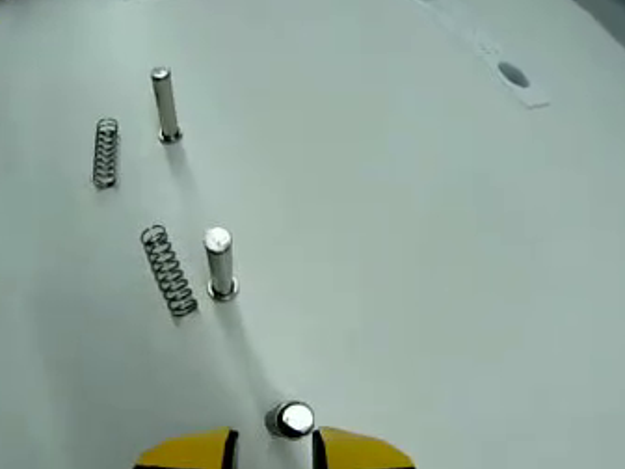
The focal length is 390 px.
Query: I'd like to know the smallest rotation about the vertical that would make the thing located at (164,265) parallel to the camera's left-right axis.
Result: 60°.
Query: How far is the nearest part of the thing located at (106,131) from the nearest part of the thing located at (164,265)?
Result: 0.042 m.
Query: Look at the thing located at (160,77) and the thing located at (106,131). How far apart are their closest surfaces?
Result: 0.029 m.
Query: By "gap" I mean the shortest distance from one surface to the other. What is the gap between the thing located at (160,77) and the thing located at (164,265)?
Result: 0.066 m.
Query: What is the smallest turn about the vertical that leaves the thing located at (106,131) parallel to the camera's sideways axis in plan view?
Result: 79°.
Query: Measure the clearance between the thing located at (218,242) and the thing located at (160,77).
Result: 0.104 m.
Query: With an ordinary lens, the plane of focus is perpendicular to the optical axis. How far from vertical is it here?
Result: 60°.
